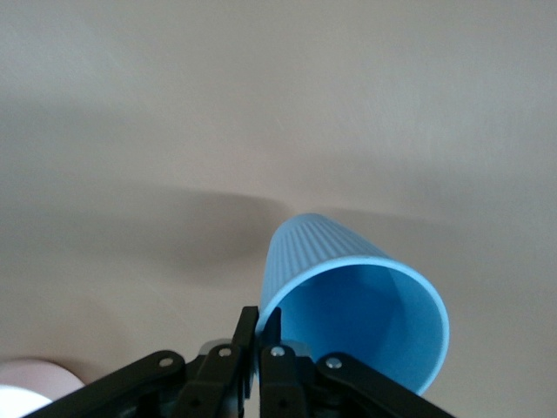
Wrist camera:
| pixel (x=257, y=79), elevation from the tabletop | 0 mm. |
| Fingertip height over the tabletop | 131 mm. |
